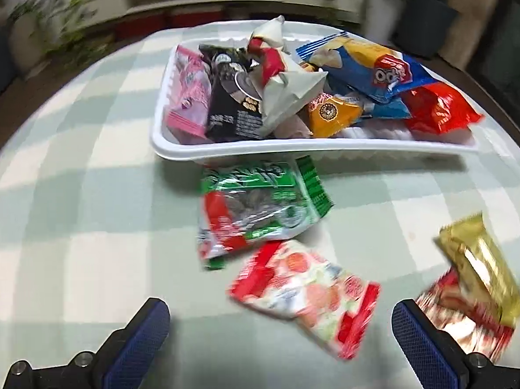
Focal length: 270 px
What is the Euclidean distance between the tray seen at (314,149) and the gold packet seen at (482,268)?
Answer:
~13.3 centimeters
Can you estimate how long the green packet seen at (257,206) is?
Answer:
~7.6 centimeters
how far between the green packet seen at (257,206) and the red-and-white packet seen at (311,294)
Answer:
~5.7 centimeters
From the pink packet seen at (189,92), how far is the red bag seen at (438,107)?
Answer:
~20.1 centimeters
